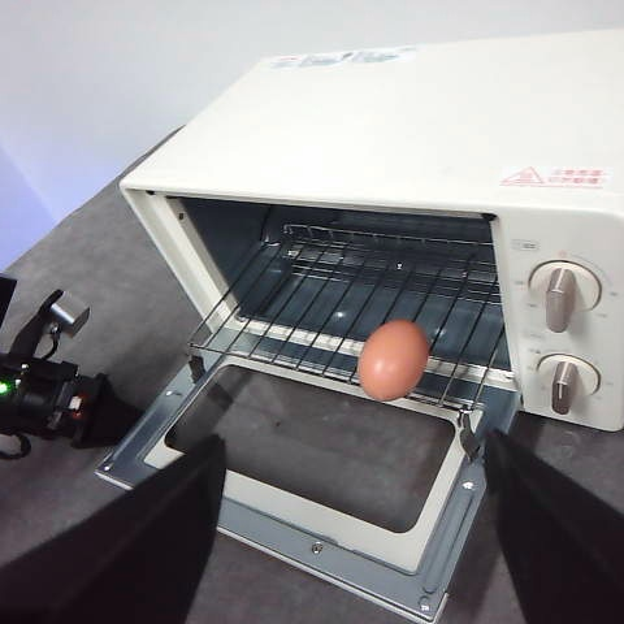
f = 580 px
the egg left/right from fingers: Right by 2.7 centimeters
the egg ahead of fingertips along the gripper's axis: 23.5 centimeters
offset to the oven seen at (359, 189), gripper frame: Right by 0.3 centimeters, up by 1.5 centimeters, forward by 24.0 centimeters
